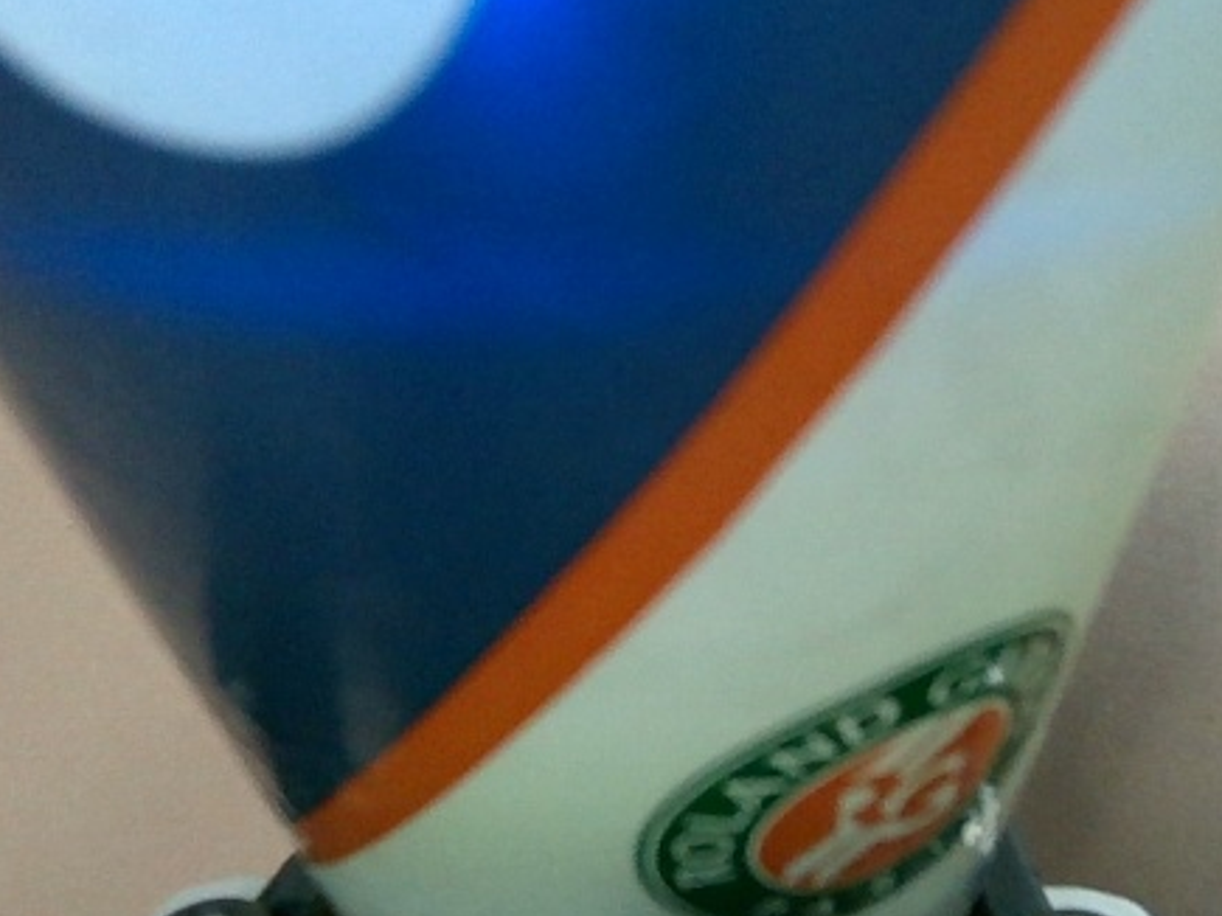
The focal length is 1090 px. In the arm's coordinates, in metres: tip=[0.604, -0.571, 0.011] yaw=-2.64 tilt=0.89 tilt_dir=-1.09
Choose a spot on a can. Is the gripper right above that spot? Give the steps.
Can: at (768, 470)
Going straight down, the gripper lands at: (681, 891)
Error right in the image: about 0.010 m
Error up in the image: about -0.032 m (as if seen from straight overhead; perspective puts the point's pixel above the landing spot)
Image right, in the arm's axes = (cos(yaw), sin(yaw)) = (cos(-2.64), sin(-2.64)) = (-0.877, -0.481)
Image up, in the arm's axes = (-sin(yaw), cos(yaw)) = (0.481, -0.877)
Move = error right * image right + error up * image up = 0.010 * (-0.877, -0.481) + (-0.032) * (0.481, -0.877) = (-0.024, 0.023) m
Goal = tip + move = (0.604, -0.571) + (-0.024, 0.023) = (0.580, -0.548) m
Length of the move = sqrt((-0.024)^2 + 0.023^2) = 0.033 m
Lined up (within 0.02 m)? 0.033 >= 0.02, so no
